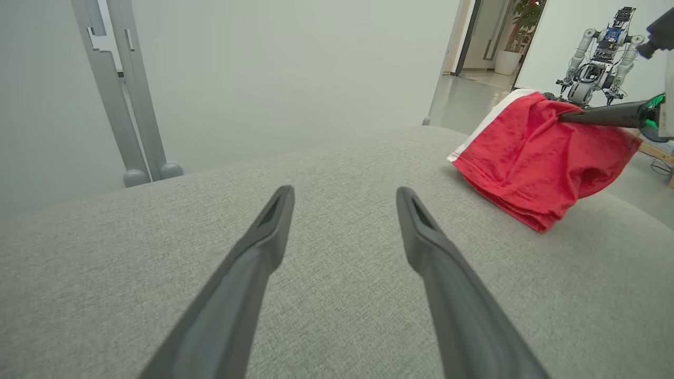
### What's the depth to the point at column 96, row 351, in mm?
around 132 millimetres

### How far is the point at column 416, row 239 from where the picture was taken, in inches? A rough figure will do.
around 3 inches

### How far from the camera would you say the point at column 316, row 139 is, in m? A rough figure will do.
around 0.79 metres

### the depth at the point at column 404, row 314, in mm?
around 174 millimetres

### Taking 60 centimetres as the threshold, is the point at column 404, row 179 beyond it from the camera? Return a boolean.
false

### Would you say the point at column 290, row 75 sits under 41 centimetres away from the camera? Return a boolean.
false

